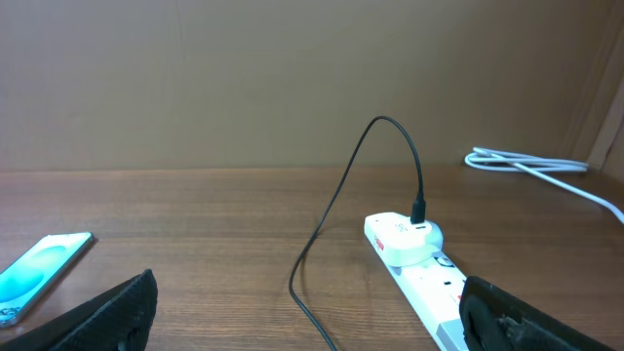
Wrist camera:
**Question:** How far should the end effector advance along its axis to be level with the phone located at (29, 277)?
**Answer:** That'd be 0.202 m.

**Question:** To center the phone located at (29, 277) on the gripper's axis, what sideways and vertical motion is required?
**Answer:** Move the gripper 0.319 m to the left and 0.184 m down.

